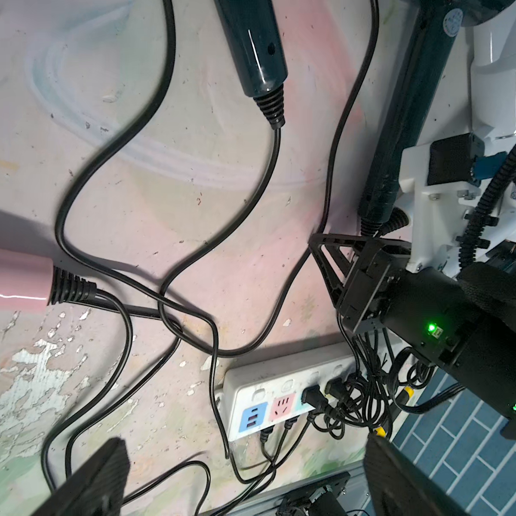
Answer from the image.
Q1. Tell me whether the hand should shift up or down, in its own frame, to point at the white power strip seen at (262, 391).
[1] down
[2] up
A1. [1]

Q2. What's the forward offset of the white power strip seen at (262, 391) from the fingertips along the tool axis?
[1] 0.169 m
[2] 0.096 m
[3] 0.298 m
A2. [1]

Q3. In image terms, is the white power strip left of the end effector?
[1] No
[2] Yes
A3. [1]

